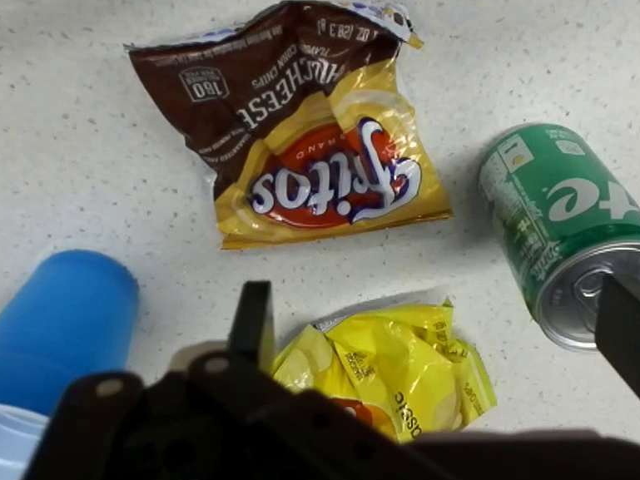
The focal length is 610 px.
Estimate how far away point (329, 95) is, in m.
0.245
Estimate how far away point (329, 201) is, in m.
0.294
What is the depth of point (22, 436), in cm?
30.5
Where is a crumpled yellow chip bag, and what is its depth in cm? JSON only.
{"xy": [404, 368], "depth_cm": 34.2}
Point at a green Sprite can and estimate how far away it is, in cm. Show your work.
Pixel: (562, 198)
Endpoints: (507, 260), (633, 199)
Size in the image = sqrt((633 - 507)**2 + (260 - 199)**2) = 140 px
Real size ~ 5.3 cm
Distance = focal length * real size / size in the image = 610 * 5.3 / 140 = 23.1 cm
